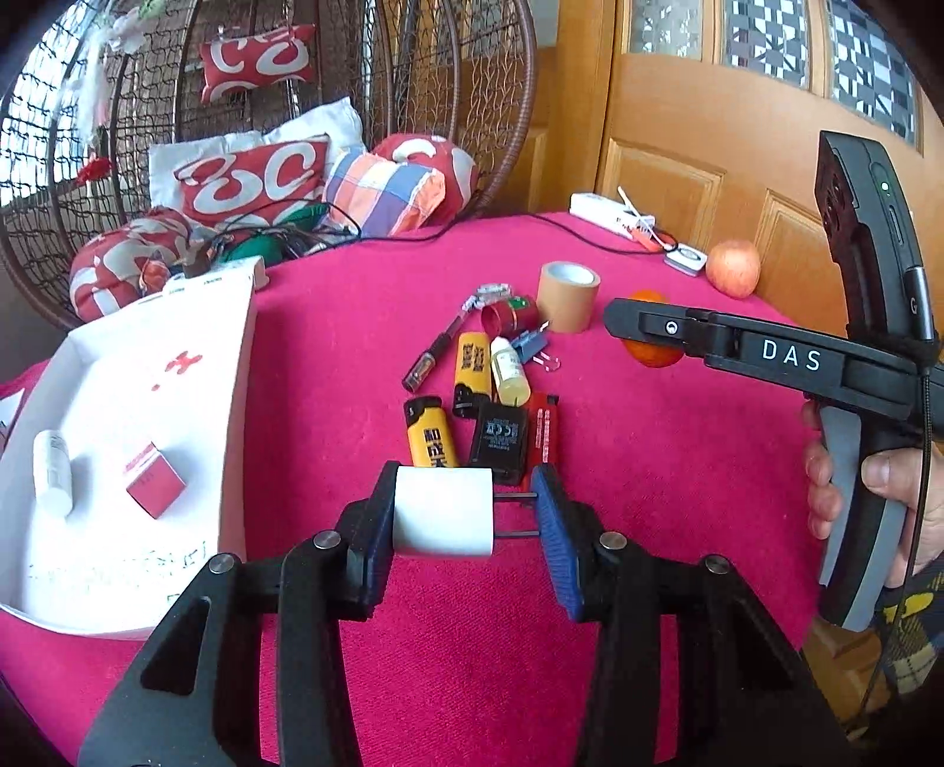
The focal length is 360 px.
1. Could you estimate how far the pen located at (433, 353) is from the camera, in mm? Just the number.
262
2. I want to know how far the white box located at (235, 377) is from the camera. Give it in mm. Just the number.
186
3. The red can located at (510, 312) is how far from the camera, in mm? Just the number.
276
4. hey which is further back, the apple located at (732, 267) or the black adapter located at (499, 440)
apple
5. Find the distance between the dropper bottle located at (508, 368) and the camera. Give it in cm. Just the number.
23.6
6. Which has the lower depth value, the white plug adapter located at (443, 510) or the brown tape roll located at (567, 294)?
white plug adapter
